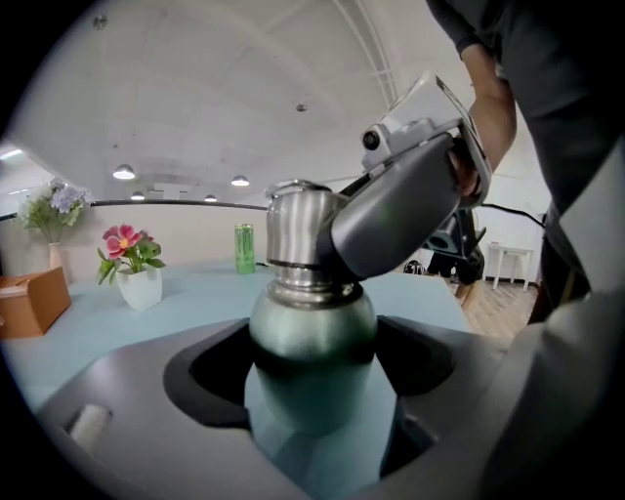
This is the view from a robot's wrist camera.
distance from the spot at pixel 442,307 to the dark green travel cup @ 311,336 is roughly 0.27 meters
distance from the spot at pixel 283,157 to the spot at pixel 275,149 is roughly 0.35 meters
distance from the spot at pixel 323,143 to the spot at pixel 311,326 is roughly 4.44 meters
distance from the spot at pixel 326,297 to the spot at pixel 215,125 is roughly 4.59 meters
The range from the camera to the spot at pixel 442,307 is 0.20 meters.
Measured from the camera, the dark green travel cup @ 311,336 is 0.07 meters away.
In camera coordinates, the spot at pixel 215,125 has a depth of 2.54 meters.
The estimated depth of the spot at pixel 323,143 from the camera is 3.44 meters.
